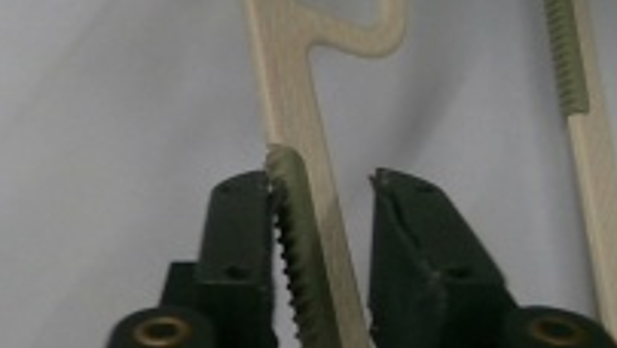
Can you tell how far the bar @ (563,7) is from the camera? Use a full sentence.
The scene depth at the bar @ (563,7) is 17.2 cm.
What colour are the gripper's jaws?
Black or very dark grey
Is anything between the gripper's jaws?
Yes, a long tan piece with a ridged strip is between them.
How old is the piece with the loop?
Can't tell from the photo
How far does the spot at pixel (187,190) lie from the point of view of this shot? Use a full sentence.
From the look of it, the spot at pixel (187,190) is 16.6 cm from the camera.
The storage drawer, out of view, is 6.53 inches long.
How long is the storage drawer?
6.53 inches
